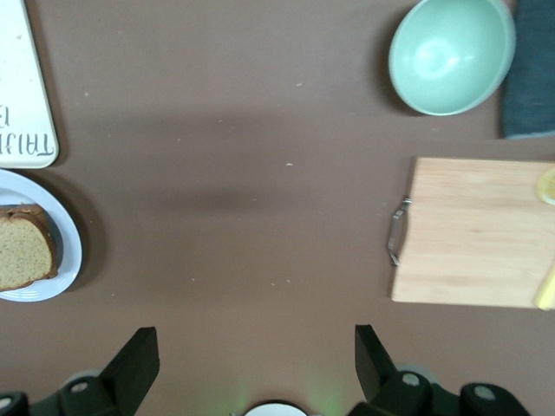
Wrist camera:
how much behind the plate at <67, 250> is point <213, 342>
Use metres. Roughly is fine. Roughly 0.09 m.
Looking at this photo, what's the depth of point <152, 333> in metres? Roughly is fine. Roughly 0.14 m.
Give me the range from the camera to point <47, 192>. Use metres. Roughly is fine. Roughly 0.47 m.
